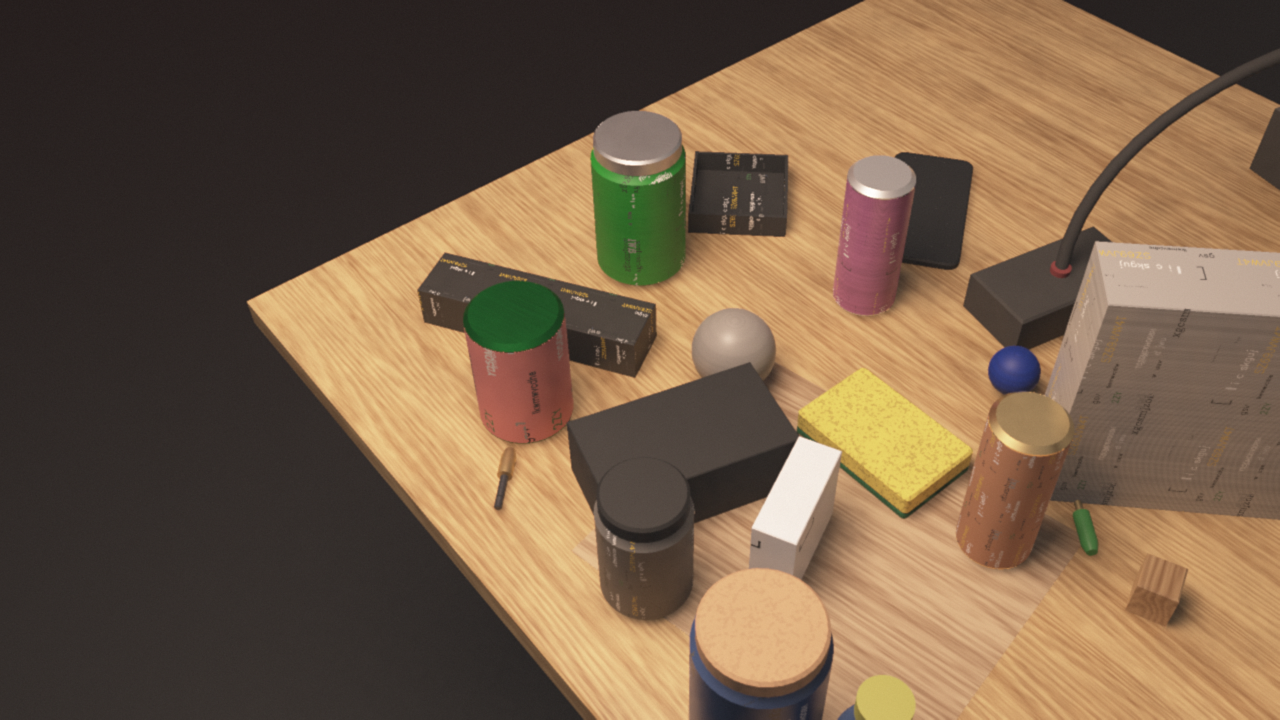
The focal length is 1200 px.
### In this picture, how far from the camera is the phone at 937,210?
~1095 millimetres

### What's the difference between how far the spot at 966,178 is and how far the ball at 1014,370 is from the camera?
~204 millimetres

### What's the z-distance of the box at 694,436 from the camera?
~855 millimetres

### Where along the depth axis is the spot at 720,323, counting from the camera?
~921 millimetres

### Give me the range from the camera to the spot at 876,161.
~943 millimetres

